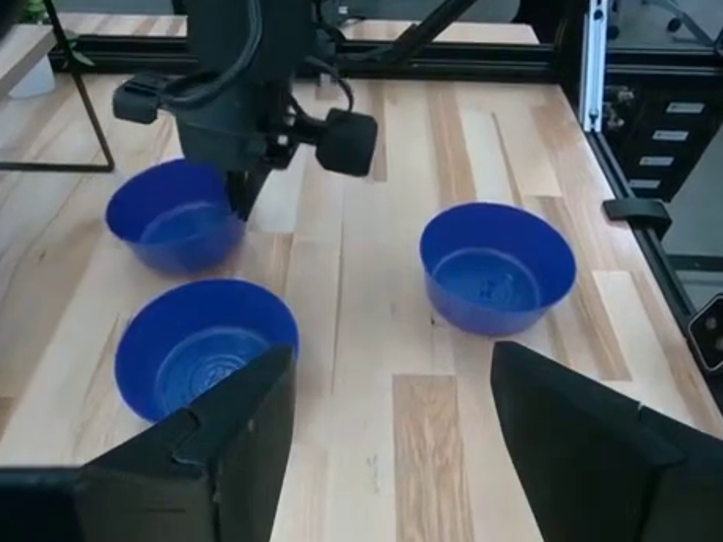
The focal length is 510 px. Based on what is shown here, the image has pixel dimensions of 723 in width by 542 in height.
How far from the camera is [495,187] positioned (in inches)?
21.12

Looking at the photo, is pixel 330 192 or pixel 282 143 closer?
pixel 282 143

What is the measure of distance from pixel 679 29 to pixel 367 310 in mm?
3691

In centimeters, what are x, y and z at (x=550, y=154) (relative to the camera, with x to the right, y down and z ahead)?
(21.4, -13.1, 58.0)

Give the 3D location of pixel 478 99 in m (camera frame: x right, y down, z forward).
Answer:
(0.151, -0.220, 0.660)

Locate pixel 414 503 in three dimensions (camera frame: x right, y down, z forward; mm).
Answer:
(33, 145, 315)

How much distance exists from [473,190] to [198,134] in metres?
0.299

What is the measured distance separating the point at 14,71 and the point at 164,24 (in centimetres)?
46.2

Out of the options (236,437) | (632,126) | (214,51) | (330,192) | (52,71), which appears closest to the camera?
(236,437)

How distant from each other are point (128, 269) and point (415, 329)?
255 millimetres

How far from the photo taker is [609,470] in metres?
0.068

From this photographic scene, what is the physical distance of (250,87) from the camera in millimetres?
313

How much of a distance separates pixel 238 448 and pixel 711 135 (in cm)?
86.9

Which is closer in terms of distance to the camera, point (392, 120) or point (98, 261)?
point (98, 261)

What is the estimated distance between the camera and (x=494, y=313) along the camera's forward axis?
369mm

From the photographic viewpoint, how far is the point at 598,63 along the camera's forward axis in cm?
61.7

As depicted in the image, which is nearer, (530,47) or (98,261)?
(98,261)

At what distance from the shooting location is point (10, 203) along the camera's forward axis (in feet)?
1.632

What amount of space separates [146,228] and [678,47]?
74.4 centimetres

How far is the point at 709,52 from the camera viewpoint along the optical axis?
2.329ft

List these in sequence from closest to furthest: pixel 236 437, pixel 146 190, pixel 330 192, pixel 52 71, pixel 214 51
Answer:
pixel 236 437 < pixel 214 51 < pixel 146 190 < pixel 330 192 < pixel 52 71

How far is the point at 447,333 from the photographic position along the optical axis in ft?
1.330

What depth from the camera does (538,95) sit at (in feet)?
2.210
